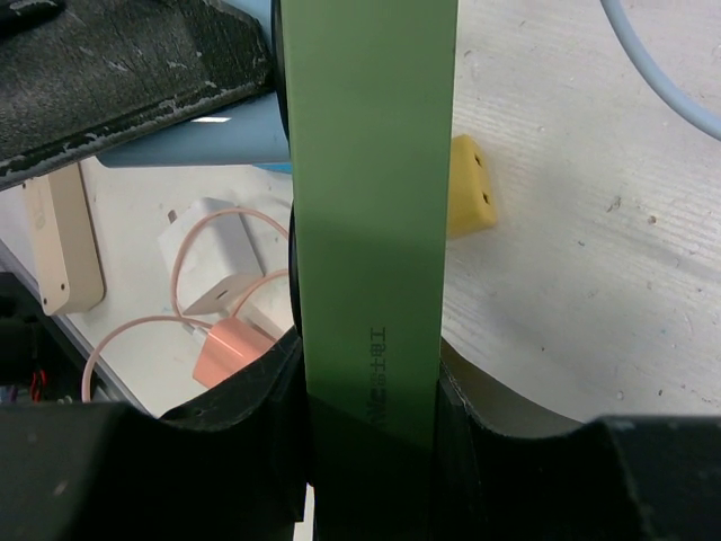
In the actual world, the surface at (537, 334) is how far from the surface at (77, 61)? roughly 7.3 inches
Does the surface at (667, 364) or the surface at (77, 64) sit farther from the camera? the surface at (667, 364)
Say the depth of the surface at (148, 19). roughly 3.0 inches
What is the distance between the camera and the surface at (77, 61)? roughly 3.0 inches
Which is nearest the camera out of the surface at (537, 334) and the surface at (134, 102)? the surface at (134, 102)
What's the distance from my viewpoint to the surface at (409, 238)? roughly 3.2 inches
